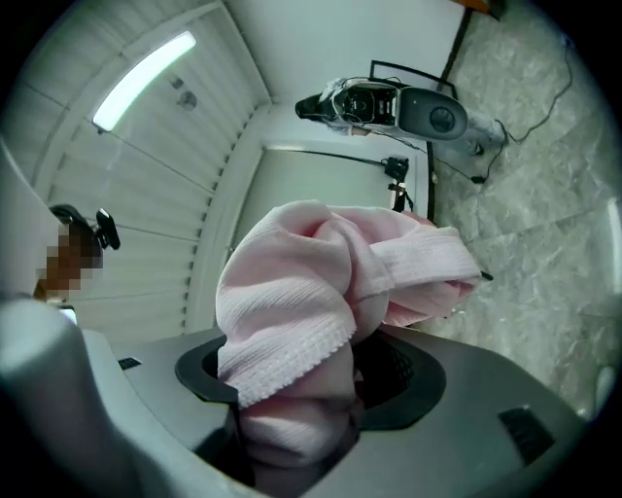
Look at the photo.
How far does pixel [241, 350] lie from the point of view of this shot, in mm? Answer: The camera is 58 millimeters from pixel [241, 350].
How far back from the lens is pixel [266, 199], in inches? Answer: That's 77.3 inches.
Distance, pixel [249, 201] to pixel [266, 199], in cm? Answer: approx 27.7 centimeters
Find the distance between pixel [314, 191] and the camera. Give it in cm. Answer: Approximately 188.6 centimeters.
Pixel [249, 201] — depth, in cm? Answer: Depth: 200.0 centimeters.
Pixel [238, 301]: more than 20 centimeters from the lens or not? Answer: No
